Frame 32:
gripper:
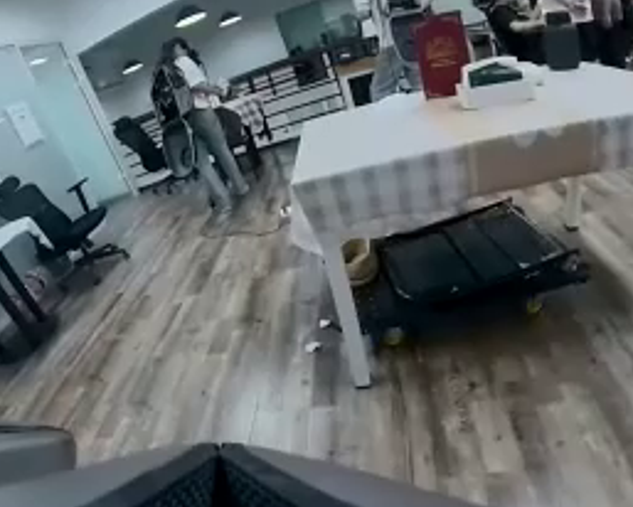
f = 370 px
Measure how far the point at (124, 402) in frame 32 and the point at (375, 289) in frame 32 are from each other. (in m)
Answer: 1.16
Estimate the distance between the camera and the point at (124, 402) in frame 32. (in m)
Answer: 1.39
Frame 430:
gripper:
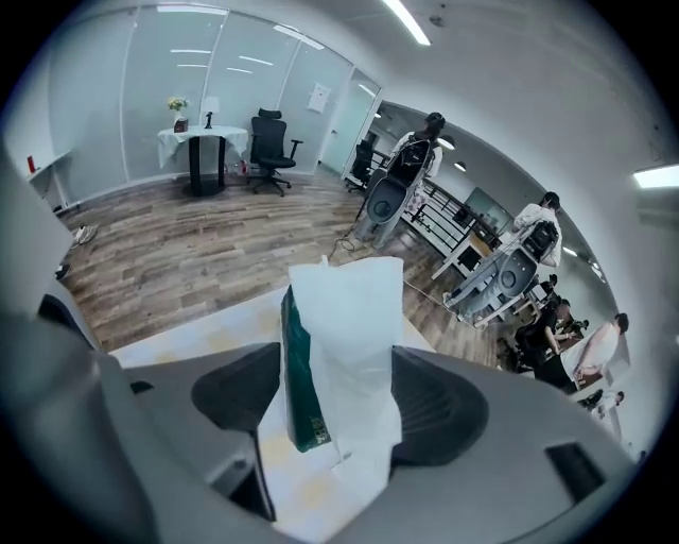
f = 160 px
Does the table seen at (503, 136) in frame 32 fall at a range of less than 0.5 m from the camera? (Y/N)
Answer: N
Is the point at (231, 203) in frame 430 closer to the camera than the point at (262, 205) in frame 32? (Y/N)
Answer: Y
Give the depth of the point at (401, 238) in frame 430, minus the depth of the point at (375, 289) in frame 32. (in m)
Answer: 1.00
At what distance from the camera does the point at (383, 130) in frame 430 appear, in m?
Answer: 3.25
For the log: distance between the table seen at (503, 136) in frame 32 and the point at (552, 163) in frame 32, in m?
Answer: 0.14
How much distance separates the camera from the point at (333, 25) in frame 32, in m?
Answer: 5.26
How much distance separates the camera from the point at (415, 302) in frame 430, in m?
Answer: 1.51
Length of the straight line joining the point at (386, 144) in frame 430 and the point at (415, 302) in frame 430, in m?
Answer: 4.11
